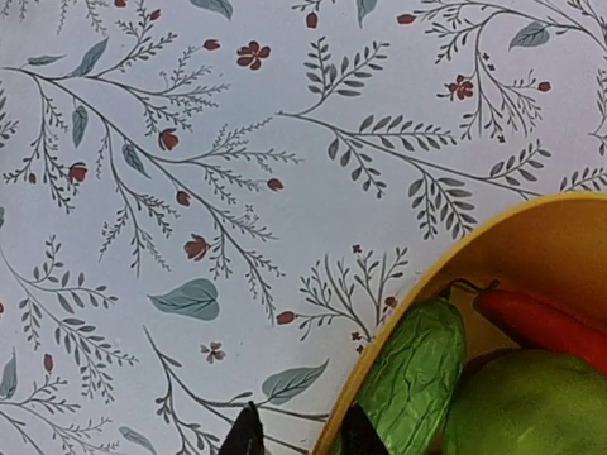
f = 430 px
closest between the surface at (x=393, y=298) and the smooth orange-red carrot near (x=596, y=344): the smooth orange-red carrot near (x=596, y=344)
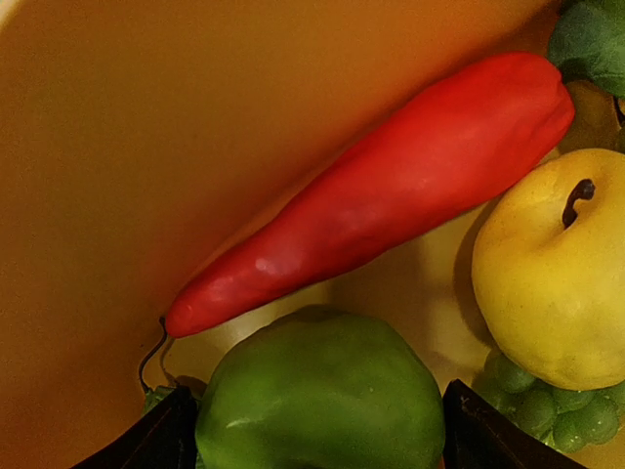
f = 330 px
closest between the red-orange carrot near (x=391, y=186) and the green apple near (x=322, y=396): the green apple
